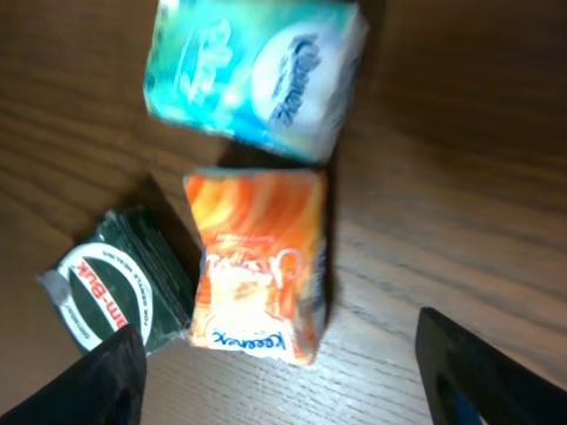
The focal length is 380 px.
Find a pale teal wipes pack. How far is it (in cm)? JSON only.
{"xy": [253, 63], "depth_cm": 12.6}
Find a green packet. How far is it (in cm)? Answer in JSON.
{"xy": [116, 283], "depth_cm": 17.0}
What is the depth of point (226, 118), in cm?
13.4
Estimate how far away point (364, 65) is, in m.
0.146
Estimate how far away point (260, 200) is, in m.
0.133
